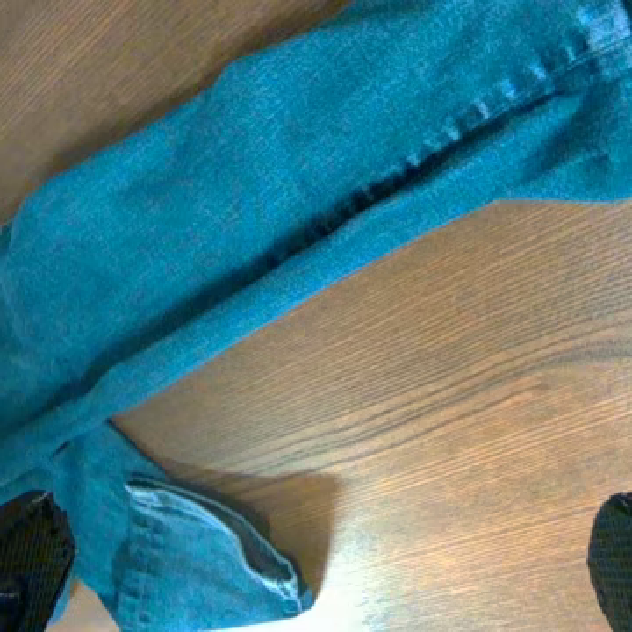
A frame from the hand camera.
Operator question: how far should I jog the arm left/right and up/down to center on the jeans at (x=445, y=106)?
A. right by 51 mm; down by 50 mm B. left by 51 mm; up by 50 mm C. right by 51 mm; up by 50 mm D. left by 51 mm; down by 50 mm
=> C.
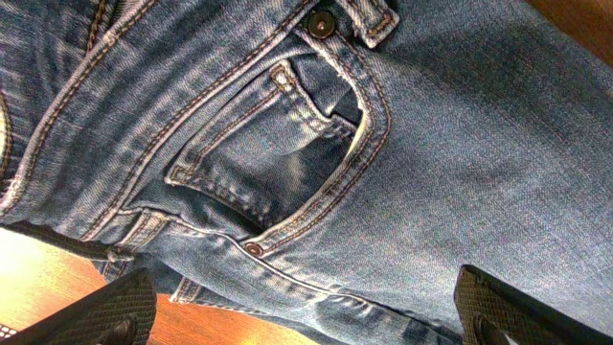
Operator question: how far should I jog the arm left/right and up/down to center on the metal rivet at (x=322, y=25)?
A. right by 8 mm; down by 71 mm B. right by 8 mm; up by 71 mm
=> B.
